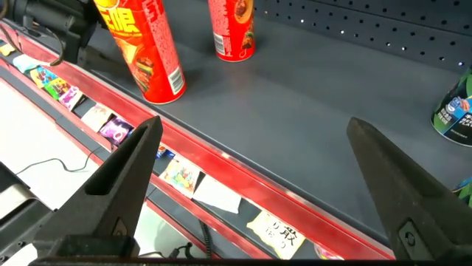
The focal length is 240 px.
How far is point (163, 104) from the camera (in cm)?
34.7
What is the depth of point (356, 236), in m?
0.233
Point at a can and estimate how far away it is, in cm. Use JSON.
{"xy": [135, 18], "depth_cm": 24.0}
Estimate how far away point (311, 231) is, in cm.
25.7
